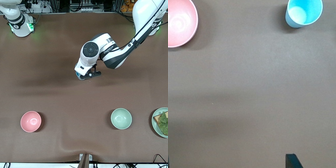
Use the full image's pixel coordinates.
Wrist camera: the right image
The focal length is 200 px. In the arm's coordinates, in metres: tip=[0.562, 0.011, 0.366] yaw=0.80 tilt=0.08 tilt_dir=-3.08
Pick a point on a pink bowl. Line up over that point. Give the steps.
Pink bowl: at (171, 17)
Where the gripper would land: (243, 98)
Error right in the picture ≈ -0.184 m
Error up in the picture ≈ 0.213 m
Picture right, in the arm's axes = (cos(yaw), sin(yaw)) = (cos(0.80), sin(0.80)) = (0.697, 0.717)
Picture up, in the arm's axes = (-sin(yaw), cos(yaw)) = (-0.717, 0.697)
Move = error right × picture right + error up × picture up = -0.184 × (0.697, 0.717) + 0.213 × (-0.717, 0.697) = (-0.281, 0.017) m
Goal = tip + move = (0.562, 0.011) + (-0.281, 0.017) = (0.281, 0.028) m
Length of the move = √((-0.281)² + 0.017²) = 0.282 m
Lined up before moving (within 0.02 m)? 0.282 ≥ 0.02, so no
